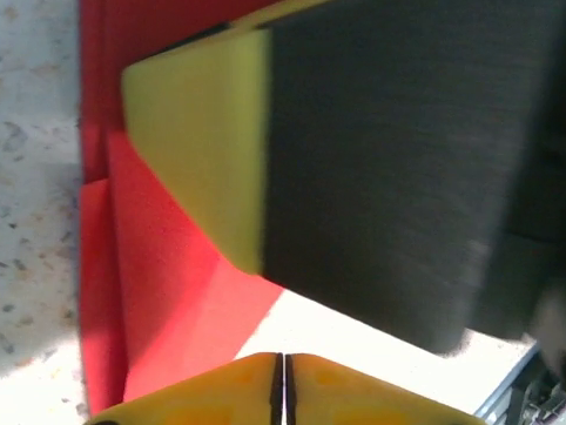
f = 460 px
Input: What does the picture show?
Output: A blurry close-up of a black and yellow object over red and white flat material, with a speckled surface on the left and yellow gripper fingers at the bottom edge.
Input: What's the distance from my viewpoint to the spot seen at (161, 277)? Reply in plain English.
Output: The spot seen at (161, 277) is at a depth of 10.6cm.
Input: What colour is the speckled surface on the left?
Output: Pale grey with brown specks
